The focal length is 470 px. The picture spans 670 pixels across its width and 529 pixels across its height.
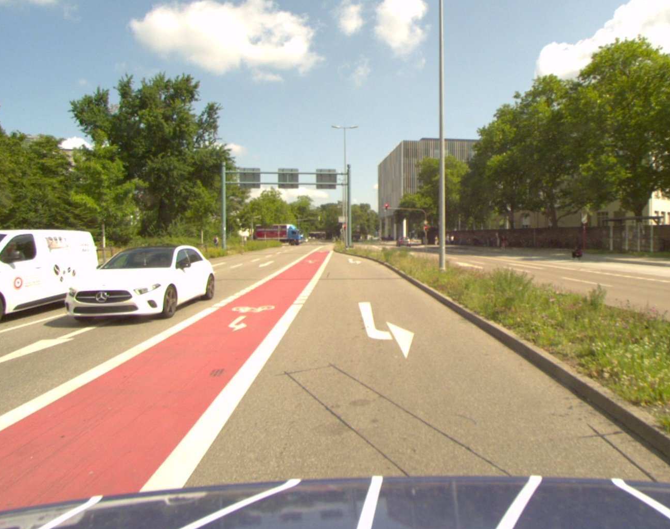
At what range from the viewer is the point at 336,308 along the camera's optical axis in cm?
1081

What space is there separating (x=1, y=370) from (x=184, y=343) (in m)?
2.30

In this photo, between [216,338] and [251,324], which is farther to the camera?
[251,324]

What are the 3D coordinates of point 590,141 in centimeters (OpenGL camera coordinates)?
(2039, 977, -3495)

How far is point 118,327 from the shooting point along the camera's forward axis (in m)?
9.61

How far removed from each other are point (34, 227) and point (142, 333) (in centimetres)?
3732

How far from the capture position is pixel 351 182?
41088mm

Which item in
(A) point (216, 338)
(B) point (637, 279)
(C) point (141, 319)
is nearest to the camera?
(A) point (216, 338)

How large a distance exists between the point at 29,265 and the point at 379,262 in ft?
59.4

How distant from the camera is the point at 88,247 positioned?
12.7 metres

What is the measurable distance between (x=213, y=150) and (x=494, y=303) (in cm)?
4598

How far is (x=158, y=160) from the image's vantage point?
4583 cm

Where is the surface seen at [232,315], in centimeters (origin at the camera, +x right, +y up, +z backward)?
(-214, -108, -1047)

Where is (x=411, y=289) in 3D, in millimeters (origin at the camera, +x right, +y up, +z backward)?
(2303, -700, -13531)

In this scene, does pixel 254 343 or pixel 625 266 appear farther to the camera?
pixel 625 266

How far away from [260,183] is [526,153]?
24410 millimetres

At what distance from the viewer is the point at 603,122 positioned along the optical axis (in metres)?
34.2

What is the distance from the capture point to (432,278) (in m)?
14.1

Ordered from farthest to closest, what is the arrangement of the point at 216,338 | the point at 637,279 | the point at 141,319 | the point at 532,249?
the point at 532,249
the point at 637,279
the point at 141,319
the point at 216,338

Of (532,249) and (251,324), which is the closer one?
(251,324)

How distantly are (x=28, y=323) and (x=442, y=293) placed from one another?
9.18 m

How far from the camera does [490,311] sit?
328 inches

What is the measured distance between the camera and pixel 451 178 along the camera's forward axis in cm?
7505
